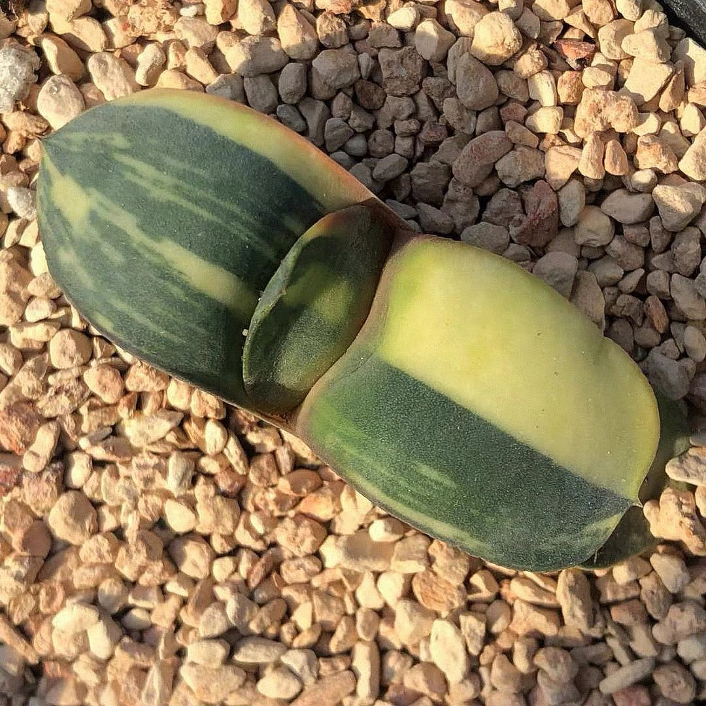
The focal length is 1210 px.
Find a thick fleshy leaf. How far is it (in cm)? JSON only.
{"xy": [486, 411], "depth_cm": 13.5}
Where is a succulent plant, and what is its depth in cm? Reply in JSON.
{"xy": [354, 327], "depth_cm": 14.1}
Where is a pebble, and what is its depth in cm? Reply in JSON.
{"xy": [574, 599], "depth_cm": 16.4}
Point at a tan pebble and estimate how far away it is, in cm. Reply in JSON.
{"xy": [449, 650], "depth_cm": 16.5}
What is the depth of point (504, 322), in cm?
13.6
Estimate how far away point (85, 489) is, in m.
0.173
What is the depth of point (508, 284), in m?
0.138
